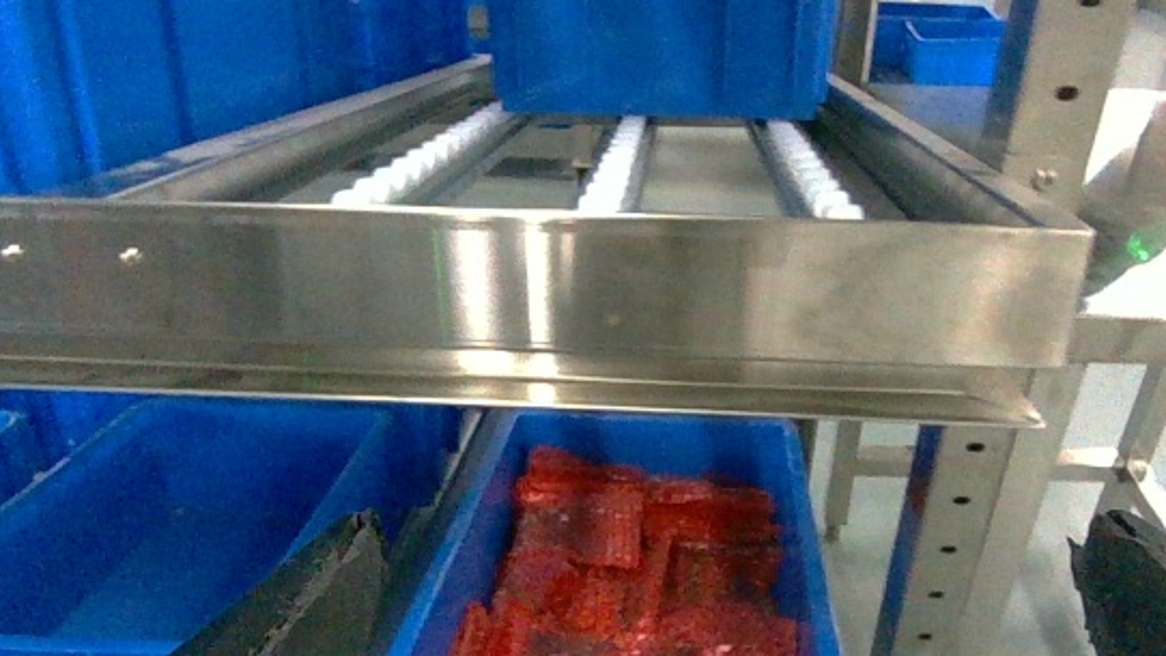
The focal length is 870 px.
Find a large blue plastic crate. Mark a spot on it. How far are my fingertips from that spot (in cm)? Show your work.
Where the fingertips would meet: pixel (720, 537), depth ≈ 10.1 cm
Large blue plastic crate: pixel (646, 20), depth ≈ 81.6 cm
Forward = object depth - fingertip depth = 81.6 - 10.1 = 71.5 cm
Right of the fingertips ≈ -0.6 cm
Down from the fingertips ≈ -32.8 cm
Straight-line distance = √(forward² + right² + down²) = √(71.5² + (-0.6)² + (-32.8)²) = 78.7 cm
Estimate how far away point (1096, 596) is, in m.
0.097
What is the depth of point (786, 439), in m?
0.999
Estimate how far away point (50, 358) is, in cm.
42.4
